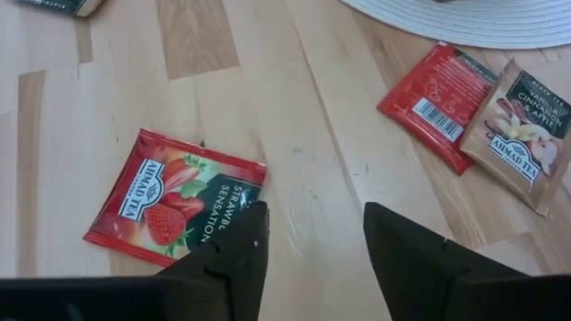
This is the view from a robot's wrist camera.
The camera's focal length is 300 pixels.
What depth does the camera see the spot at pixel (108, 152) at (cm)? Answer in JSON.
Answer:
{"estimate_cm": 16.8}
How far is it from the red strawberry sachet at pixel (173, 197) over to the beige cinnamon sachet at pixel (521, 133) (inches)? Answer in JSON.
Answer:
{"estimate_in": 8.0}
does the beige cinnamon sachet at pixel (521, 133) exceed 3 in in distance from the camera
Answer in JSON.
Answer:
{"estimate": true}
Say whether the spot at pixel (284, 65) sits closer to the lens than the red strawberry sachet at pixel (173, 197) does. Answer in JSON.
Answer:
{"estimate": false}
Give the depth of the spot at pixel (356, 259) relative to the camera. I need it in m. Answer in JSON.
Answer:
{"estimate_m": 0.153}
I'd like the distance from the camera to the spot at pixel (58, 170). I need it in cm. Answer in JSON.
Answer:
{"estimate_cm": 16.4}
